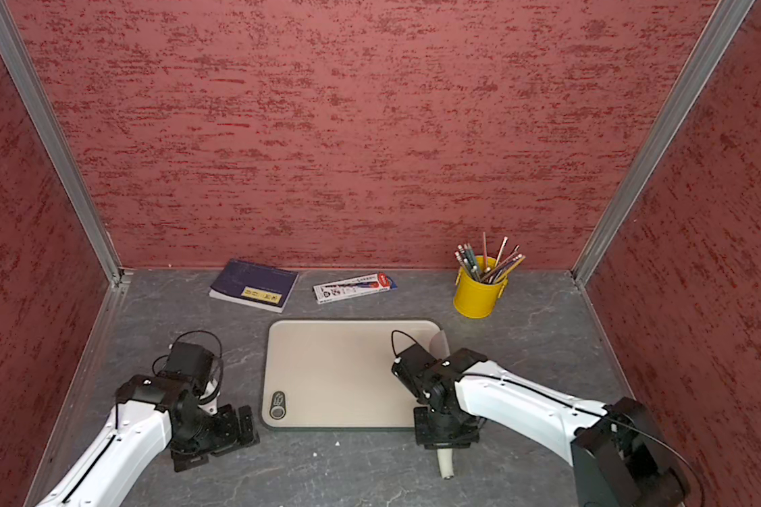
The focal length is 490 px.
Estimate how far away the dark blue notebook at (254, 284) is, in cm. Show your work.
Endpoints: (219, 276), (289, 293)
True span ~ 17.8 cm
Apparent span = sqrt((289 - 219)**2 + (293 - 276)**2) = 72 px
Distance = focal length * true span / apparent span = 490 * 17.8 / 72 = 121.1 cm
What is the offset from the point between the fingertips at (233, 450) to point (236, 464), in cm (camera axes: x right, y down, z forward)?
-1.1, 5.1, 8.8
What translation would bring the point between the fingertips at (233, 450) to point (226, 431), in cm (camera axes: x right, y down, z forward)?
0.7, -5.3, -8.8
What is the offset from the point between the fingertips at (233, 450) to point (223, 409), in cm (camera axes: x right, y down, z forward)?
-0.1, -8.3, -7.1
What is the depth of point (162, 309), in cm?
115.2
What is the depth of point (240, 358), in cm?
107.3
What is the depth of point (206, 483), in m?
0.891
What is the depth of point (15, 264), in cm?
88.2
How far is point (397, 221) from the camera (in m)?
1.151
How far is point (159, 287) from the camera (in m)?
1.208
